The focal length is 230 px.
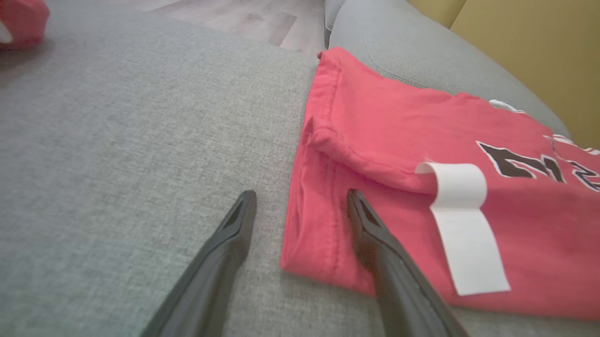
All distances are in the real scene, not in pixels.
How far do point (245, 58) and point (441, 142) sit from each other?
171 mm

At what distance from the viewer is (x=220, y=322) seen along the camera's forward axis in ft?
0.210

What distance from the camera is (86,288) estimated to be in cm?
6.6

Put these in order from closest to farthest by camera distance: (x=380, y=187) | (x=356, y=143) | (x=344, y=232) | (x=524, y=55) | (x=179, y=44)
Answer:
(x=344, y=232) → (x=380, y=187) → (x=356, y=143) → (x=179, y=44) → (x=524, y=55)

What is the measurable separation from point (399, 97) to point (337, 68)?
0.253ft

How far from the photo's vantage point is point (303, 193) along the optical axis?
0.328ft

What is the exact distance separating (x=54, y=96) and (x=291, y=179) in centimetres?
12.7

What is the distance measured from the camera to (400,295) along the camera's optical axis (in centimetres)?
6.2

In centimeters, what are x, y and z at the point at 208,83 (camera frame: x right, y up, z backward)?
(-6.1, 6.3, -15.0)

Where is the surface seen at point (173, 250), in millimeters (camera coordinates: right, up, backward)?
(-44, -25, -79)

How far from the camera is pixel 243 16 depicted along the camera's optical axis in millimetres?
1422

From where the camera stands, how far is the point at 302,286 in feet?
0.269

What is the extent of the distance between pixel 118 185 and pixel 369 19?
2.678ft

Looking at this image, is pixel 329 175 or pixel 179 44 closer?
pixel 329 175

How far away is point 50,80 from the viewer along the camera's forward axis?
0.116 meters

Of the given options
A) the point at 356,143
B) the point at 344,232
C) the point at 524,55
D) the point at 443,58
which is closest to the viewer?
the point at 344,232

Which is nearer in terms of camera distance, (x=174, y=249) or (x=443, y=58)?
(x=174, y=249)

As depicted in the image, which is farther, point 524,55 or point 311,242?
point 524,55

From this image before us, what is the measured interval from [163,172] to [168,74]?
0.087 meters

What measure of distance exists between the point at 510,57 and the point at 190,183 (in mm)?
1140

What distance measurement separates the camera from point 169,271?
0.243 ft

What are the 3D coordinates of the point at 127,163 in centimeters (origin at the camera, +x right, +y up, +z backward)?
(-7.3, 0.6, -9.5)

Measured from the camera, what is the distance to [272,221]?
0.313 ft
